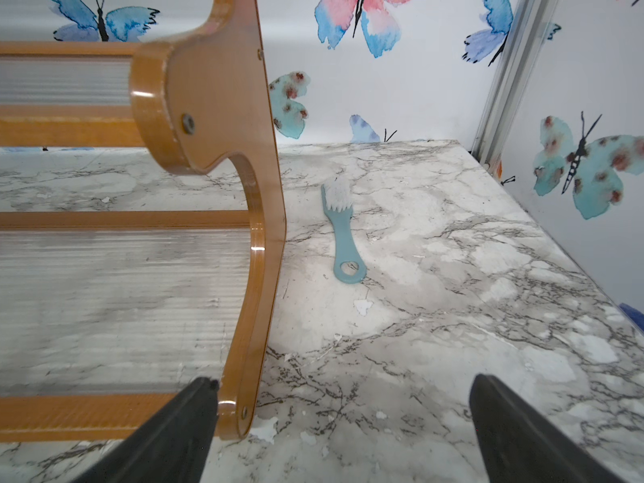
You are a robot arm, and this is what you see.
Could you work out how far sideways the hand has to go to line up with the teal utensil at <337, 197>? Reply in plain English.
I'd say 3 mm to the left.
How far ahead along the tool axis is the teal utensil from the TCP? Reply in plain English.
About 248 mm along the axis.
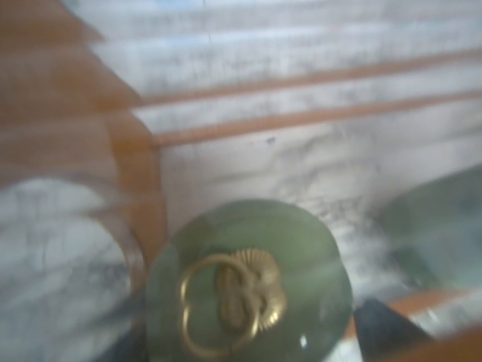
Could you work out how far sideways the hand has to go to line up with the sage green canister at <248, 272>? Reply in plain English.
I'd say 3 mm to the left.
